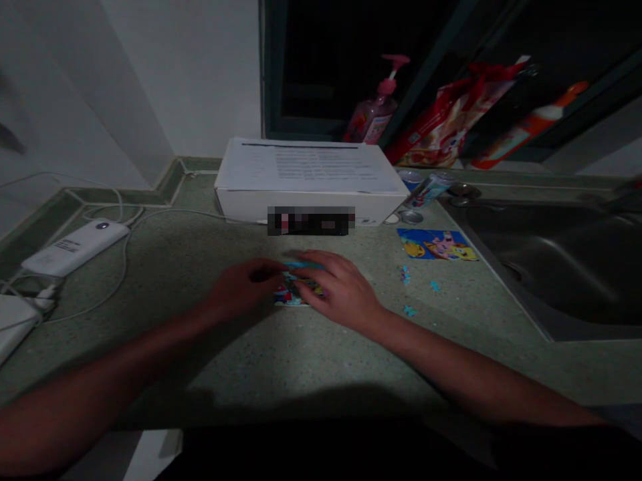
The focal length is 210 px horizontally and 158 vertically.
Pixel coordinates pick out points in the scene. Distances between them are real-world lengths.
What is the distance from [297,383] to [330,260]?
0.712ft

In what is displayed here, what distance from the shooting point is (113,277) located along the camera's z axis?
0.298 metres

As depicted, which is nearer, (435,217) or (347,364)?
(347,364)

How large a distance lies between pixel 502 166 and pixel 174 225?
98.2 cm

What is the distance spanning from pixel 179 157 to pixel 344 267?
53.6 centimetres

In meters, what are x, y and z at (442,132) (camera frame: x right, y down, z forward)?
(0.274, -0.328, 0.525)

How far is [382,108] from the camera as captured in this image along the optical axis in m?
0.477

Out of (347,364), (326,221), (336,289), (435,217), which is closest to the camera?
(336,289)

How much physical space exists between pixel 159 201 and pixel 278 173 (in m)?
0.272

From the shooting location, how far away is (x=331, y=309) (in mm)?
271

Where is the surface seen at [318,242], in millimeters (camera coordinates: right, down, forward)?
(-7, 6, 436)

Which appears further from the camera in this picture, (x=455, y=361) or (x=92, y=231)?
(x=92, y=231)

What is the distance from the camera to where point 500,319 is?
0.408 meters

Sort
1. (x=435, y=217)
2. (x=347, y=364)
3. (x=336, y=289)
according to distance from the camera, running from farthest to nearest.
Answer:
(x=435, y=217) → (x=347, y=364) → (x=336, y=289)

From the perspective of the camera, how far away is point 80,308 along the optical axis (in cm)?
26.2

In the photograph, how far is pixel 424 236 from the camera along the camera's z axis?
1.678 ft

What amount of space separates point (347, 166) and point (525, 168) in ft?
2.268

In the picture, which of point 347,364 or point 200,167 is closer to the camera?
point 347,364

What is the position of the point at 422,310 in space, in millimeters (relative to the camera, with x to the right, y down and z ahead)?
(169, 157, 388)

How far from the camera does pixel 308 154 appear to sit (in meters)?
0.432

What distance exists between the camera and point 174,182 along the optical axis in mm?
449

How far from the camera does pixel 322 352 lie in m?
0.304

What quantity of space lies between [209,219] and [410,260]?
1.426 ft
